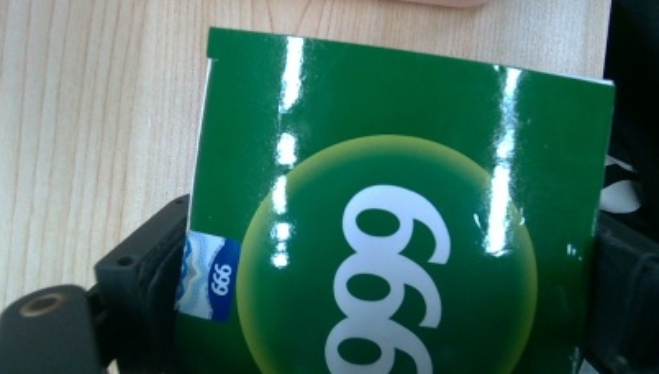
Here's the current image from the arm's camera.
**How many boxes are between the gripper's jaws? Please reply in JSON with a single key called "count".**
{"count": 1}

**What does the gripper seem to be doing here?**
It seems to be grasping or lining up to grasp a box on a table.

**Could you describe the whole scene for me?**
A shiny green box with large white digits in a yellow-edged circle sits between the dark jaws of a gripper, with a blue and white seal on its left edge. Behind it is a light wood-grain surface, with part of a pinkish object at the top and something dark along the right side. Bright streaks of reflected light run down the glossy face of the box.

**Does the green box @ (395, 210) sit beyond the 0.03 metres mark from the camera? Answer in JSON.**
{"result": true}

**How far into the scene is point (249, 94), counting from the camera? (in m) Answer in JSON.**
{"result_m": 0.062}

